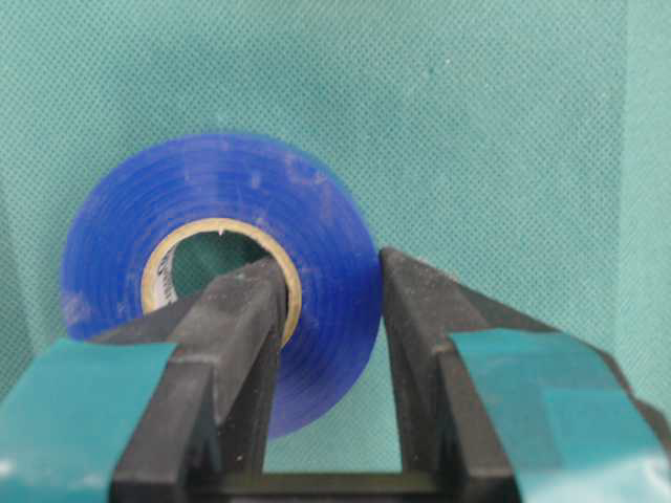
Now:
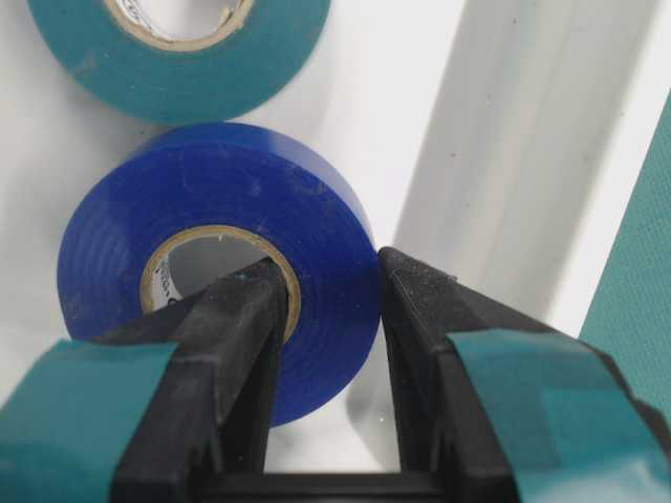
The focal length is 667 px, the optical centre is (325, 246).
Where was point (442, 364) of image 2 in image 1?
on the gripper
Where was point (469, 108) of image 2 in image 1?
out of view
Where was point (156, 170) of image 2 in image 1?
moved
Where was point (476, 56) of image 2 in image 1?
out of view
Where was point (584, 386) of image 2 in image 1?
on the gripper
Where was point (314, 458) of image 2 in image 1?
out of view
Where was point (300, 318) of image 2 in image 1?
moved
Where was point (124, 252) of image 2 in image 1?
moved
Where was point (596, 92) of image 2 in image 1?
out of view
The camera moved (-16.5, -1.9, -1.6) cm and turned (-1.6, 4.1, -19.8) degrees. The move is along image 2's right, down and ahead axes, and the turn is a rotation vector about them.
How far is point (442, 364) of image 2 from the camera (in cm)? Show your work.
In image 1: it moves with the camera, so can't triangulate
Depth ≈ 8.8 cm
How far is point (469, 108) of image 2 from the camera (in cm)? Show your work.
In image 1: out of view, so can't triangulate
Depth ≈ 17.6 cm
